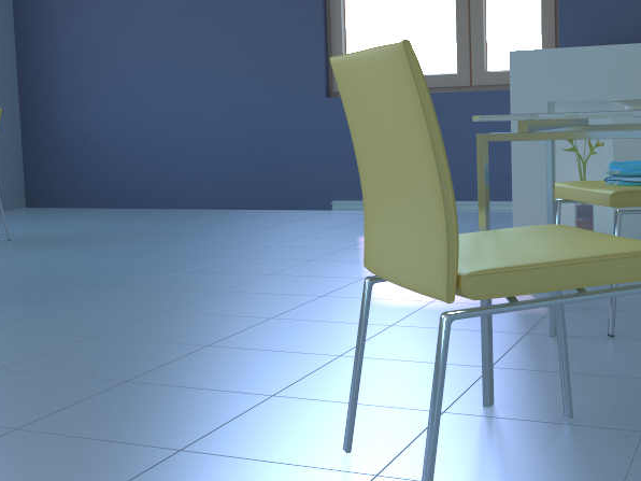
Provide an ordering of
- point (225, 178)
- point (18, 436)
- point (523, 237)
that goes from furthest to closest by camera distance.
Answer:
point (225, 178)
point (18, 436)
point (523, 237)

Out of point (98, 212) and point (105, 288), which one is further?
point (98, 212)

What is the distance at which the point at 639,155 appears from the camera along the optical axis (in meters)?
3.10

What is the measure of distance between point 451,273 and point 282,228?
3856 millimetres

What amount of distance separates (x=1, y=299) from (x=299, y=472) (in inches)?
81.4

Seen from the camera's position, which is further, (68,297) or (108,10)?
(108,10)

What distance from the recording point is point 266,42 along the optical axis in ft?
20.0

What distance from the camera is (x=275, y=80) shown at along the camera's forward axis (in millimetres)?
6102

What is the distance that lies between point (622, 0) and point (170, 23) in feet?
9.68

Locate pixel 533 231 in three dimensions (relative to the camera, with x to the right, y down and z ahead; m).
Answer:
(0.38, -0.02, 1.69)

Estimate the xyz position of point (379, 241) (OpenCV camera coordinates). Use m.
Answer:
(0.10, 0.00, 1.55)

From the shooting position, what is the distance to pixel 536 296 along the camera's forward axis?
3044 millimetres

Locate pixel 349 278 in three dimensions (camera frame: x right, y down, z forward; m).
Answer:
(0.11, 0.14, 3.53)

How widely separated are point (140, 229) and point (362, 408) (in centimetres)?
362

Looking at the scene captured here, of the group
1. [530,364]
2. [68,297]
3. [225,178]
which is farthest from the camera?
[225,178]

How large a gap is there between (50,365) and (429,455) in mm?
1363

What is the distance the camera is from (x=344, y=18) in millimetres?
5931

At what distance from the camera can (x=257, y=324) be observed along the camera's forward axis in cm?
282

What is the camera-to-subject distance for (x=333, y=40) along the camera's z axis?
5934 millimetres

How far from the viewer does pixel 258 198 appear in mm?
6274

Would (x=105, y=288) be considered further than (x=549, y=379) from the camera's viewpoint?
Yes

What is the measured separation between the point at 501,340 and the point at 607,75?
1.12 meters

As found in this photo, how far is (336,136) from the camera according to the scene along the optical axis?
597 centimetres
